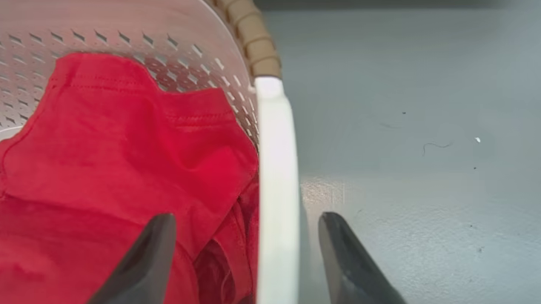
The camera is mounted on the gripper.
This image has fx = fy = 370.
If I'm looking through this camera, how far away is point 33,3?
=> 18.4 centimeters
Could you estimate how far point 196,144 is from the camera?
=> 17.9 centimeters
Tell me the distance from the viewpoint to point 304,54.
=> 26.7 centimeters
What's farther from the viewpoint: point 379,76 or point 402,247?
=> Point 379,76
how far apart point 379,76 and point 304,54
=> 5.3 centimeters
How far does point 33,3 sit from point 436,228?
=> 24.5 centimeters
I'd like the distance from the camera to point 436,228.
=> 21.7 centimeters
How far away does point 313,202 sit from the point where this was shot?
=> 23.5 centimeters
